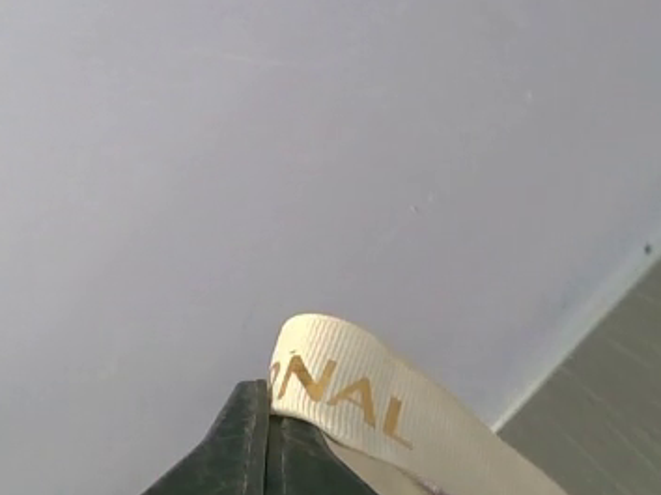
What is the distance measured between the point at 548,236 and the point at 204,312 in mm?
315

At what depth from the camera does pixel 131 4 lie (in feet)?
1.731

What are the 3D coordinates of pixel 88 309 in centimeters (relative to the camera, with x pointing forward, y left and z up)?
(58.4, 19.8, -5.0)

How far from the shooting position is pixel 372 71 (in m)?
0.589

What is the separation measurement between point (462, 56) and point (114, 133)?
27.9 cm

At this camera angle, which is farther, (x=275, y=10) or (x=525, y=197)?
(x=525, y=197)

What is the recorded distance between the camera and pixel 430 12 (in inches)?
23.11

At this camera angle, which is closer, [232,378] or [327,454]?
[327,454]

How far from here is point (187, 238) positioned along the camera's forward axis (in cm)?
58.9

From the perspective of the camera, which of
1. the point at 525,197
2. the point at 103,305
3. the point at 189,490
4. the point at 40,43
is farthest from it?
the point at 525,197

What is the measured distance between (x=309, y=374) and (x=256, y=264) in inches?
18.79

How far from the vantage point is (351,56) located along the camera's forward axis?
58.1cm

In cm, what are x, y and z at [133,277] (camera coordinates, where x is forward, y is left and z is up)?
(58.7, 16.0, -2.4)

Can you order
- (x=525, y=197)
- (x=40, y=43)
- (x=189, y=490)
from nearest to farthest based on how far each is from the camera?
(x=189, y=490) < (x=40, y=43) < (x=525, y=197)

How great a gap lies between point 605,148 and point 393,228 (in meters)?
0.202

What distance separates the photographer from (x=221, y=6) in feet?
1.786

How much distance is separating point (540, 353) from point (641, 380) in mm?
112

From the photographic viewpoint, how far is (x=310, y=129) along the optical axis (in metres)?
0.590

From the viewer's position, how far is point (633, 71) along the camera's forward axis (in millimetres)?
649

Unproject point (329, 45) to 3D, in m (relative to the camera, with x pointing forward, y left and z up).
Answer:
(0.574, 0.002, 0.152)

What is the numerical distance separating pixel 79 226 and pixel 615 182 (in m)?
0.465

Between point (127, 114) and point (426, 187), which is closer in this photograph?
point (127, 114)

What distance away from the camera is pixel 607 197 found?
680mm
